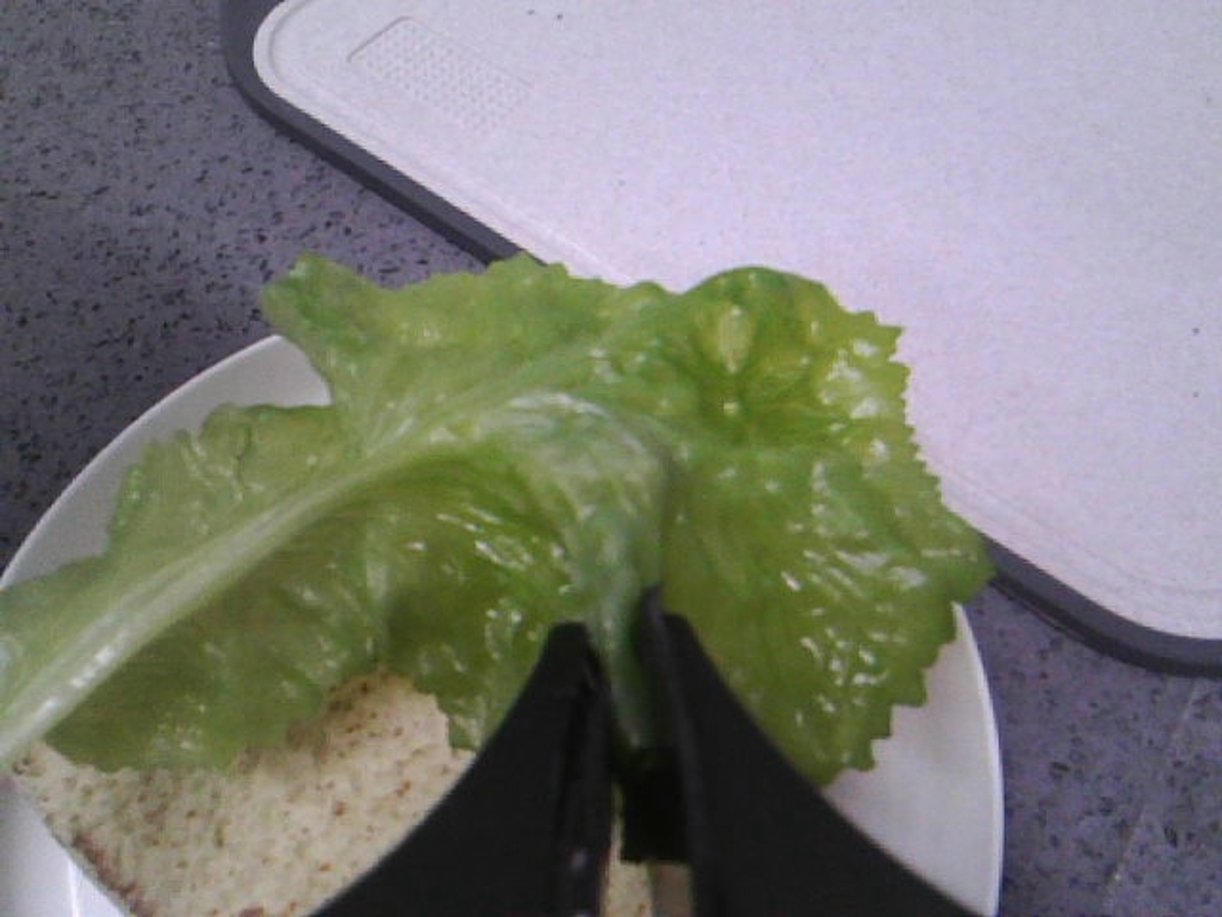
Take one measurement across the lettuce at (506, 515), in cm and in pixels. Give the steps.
Actual span ≈ 13.0 cm
Edge pixels: (117, 508), (964, 524)
Apparent span = √((964 - 117)² + (524 - 508)²) = 847 px
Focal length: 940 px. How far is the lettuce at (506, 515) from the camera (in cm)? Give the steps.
Depth = focal length × actual span / apparent span = 940 × 13.0 / 847 = 14.4 cm
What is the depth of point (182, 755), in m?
0.144
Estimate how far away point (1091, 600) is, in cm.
19.5
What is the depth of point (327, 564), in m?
0.143
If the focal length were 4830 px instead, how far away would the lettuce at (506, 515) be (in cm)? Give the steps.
Depth = focal length × actual span / apparent span = 4830 × 13.0 / 847 = 74.1 cm
